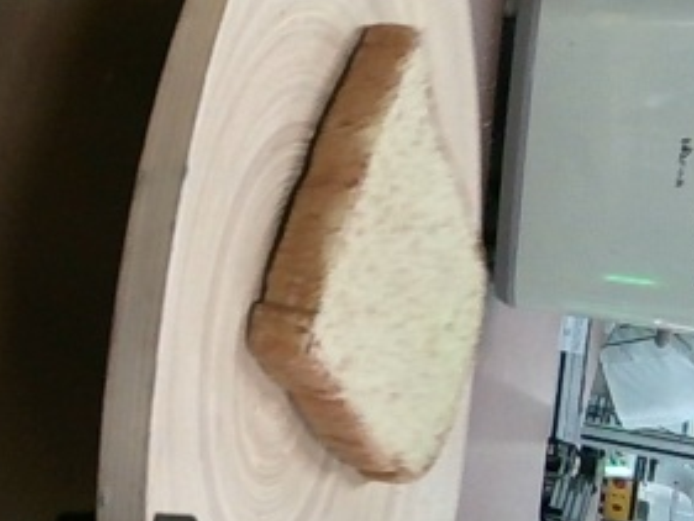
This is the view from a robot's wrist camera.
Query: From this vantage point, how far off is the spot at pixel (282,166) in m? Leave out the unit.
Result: 0.253
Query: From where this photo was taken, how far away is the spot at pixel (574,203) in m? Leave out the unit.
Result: 0.688
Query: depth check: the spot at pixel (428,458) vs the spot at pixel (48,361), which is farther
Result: spot at pixel (428,458)
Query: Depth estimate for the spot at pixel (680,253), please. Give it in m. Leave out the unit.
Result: 0.674
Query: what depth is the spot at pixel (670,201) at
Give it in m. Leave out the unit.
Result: 0.667
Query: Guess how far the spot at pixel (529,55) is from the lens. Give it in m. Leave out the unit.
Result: 0.674
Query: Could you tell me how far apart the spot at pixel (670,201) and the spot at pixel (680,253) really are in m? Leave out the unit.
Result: 0.035
